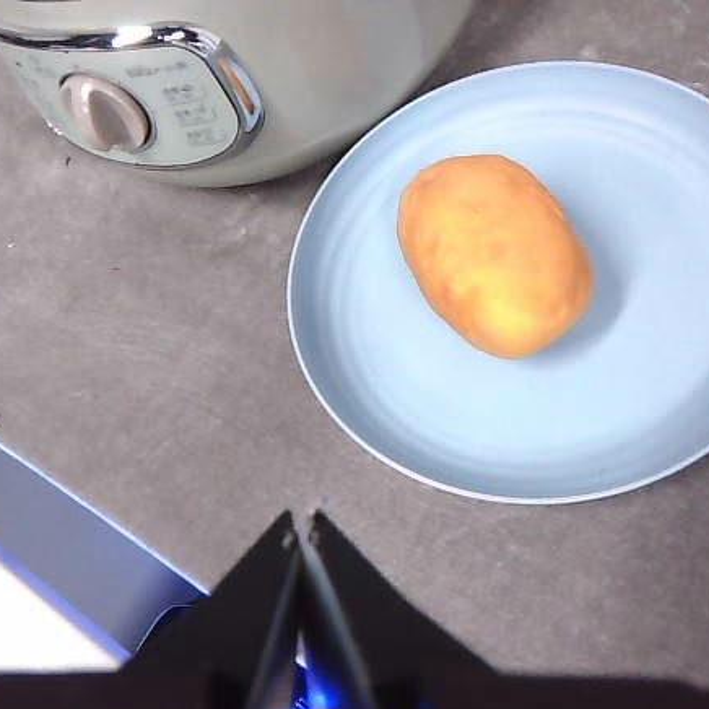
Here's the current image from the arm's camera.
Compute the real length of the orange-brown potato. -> 8.4 cm
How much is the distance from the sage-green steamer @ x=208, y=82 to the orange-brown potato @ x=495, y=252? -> 13.2 cm
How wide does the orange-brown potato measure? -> 5.8 cm
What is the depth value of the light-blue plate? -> 28.4 cm
